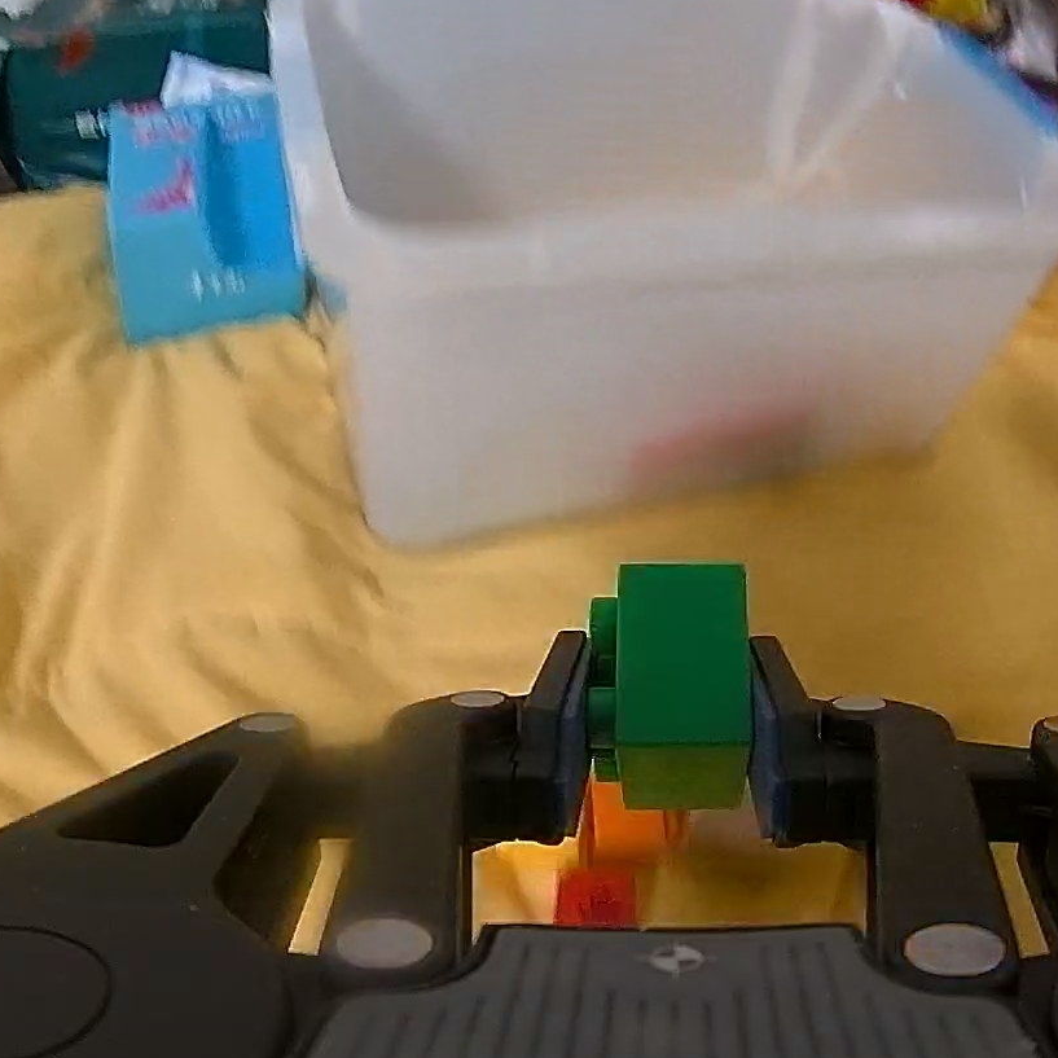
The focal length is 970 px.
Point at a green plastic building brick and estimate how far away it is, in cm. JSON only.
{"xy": [681, 686], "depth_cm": 13.1}
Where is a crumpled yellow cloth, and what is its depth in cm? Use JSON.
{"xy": [57, 505], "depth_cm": 28.6}
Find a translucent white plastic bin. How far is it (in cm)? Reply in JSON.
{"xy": [668, 298], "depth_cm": 25.9}
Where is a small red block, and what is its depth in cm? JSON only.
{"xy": [595, 900], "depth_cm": 21.9}
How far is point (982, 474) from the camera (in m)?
0.392
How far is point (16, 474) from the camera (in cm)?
28.7
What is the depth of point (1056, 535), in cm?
37.1
